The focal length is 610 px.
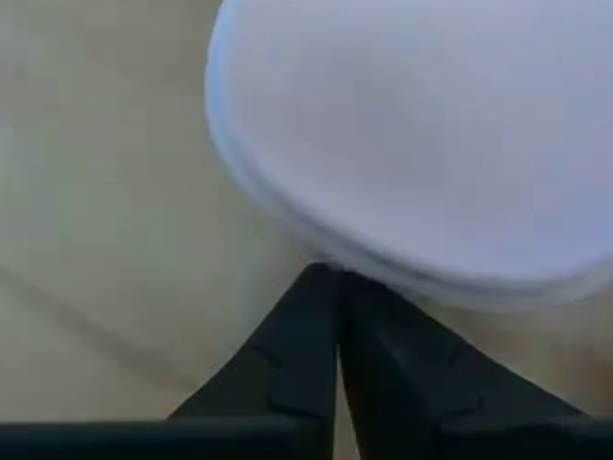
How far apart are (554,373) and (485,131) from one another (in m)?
0.046

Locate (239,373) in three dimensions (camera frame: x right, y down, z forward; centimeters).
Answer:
(-0.8, 1.6, 6.9)

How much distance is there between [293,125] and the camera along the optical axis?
107mm

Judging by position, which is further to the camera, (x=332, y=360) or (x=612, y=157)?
(x=612, y=157)

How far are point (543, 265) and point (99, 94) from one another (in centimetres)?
9.2

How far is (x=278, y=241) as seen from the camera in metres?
0.118

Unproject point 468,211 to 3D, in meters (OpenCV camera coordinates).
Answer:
(0.028, -0.003, 0.107)

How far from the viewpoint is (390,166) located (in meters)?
0.109

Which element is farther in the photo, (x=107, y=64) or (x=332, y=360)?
(x=107, y=64)

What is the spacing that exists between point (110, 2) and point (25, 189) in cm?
4.3

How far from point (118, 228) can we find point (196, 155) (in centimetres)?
2.1

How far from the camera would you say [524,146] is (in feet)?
0.355

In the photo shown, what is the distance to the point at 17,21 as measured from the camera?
0.125 m

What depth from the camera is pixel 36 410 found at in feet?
0.383

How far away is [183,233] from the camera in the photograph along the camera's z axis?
0.118m

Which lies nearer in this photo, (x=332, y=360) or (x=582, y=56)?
(x=332, y=360)

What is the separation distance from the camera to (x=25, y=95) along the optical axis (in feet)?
0.404

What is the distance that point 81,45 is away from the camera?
0.406 ft

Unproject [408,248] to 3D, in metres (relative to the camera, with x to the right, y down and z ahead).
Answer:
(0.018, 0.003, 0.107)

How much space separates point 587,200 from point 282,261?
56mm

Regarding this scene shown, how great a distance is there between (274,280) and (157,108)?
0.042m
